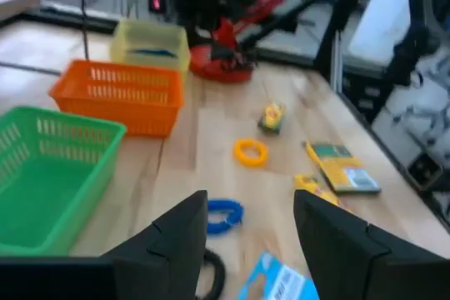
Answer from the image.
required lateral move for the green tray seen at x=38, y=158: Left.
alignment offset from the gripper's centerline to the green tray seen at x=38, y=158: Left by 8.5 inches and down by 2.0 inches.
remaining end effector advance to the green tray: 6.8 inches.
